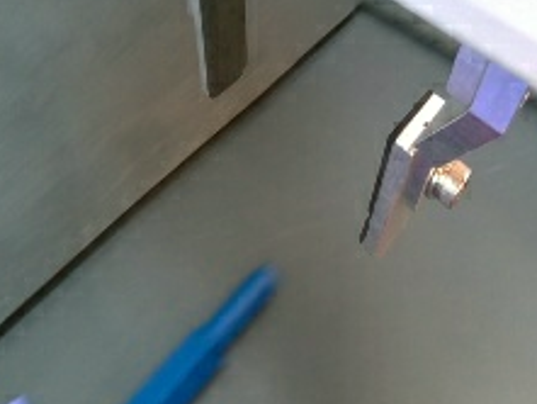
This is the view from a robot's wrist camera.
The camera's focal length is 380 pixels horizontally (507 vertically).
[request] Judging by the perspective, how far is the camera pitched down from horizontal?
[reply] 49 degrees
